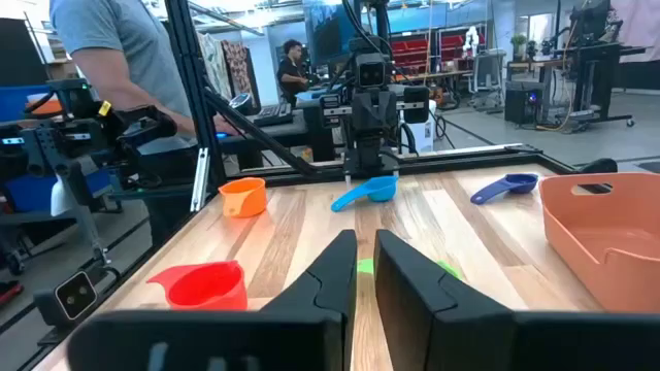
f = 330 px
sideways move to the red cup seen at (204,287) = Left by 15.8 centimeters
depth reading for the red cup seen at (204,287) = 37.5 centimeters
